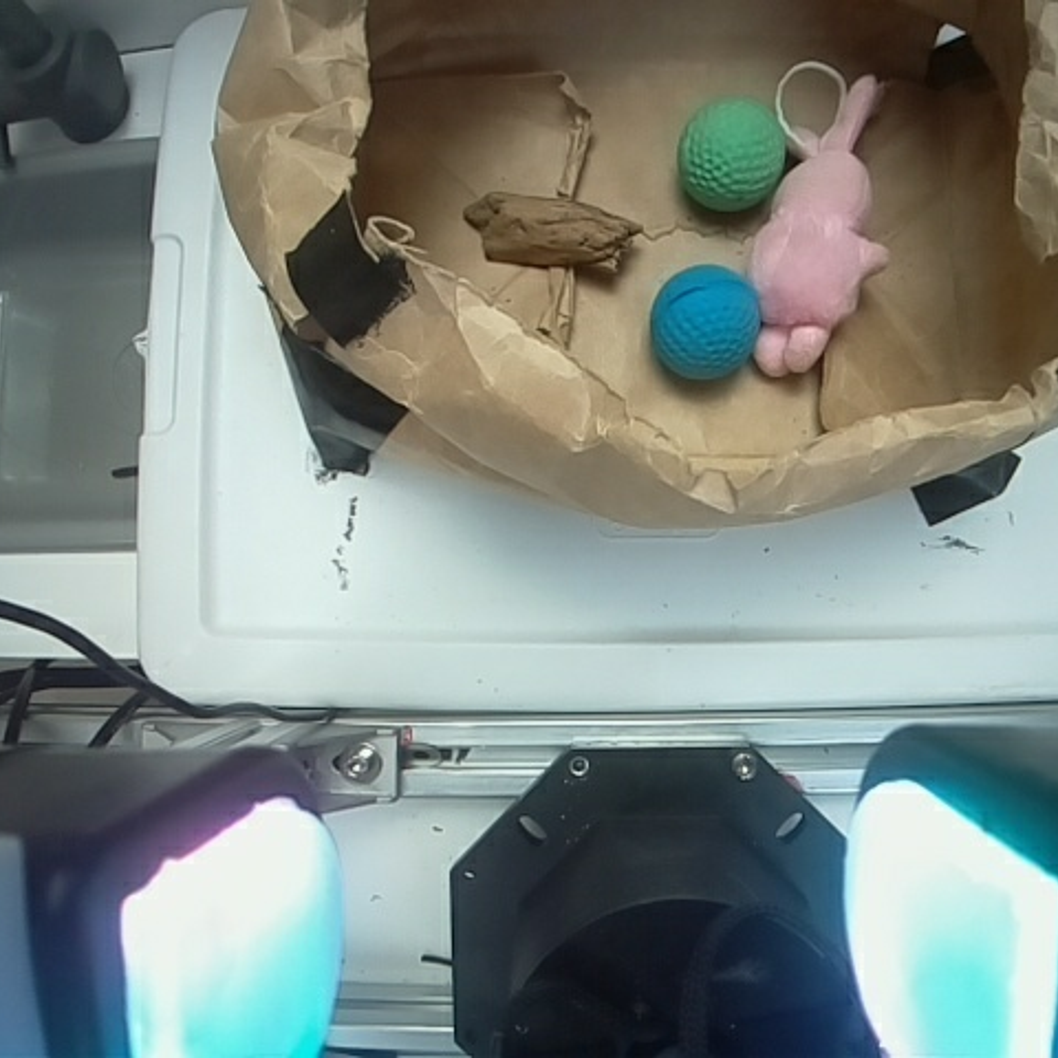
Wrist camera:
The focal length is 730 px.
The vector from the wood chip at (549, 232) to the blue ball at (704, 325) has a length of 7 cm.
The span of the blue ball at (704, 325) from edge to edge is 4 cm.
The pink plush rabbit at (821, 241) lies at a distance from the green ball at (732, 155) of about 5 cm.
The blue ball at (704, 325) has a depth from the camera of 26 cm.
The distance from the camera to the pink plush rabbit at (821, 241) is 25 cm.
